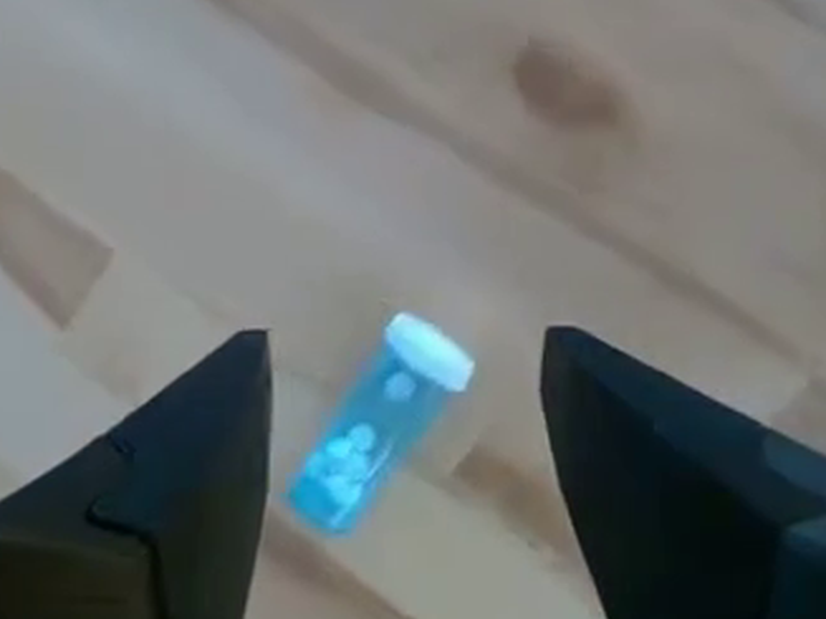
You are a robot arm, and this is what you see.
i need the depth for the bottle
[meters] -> 0.25 m
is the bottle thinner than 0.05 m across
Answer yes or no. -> yes
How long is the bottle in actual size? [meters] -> 0.07 m
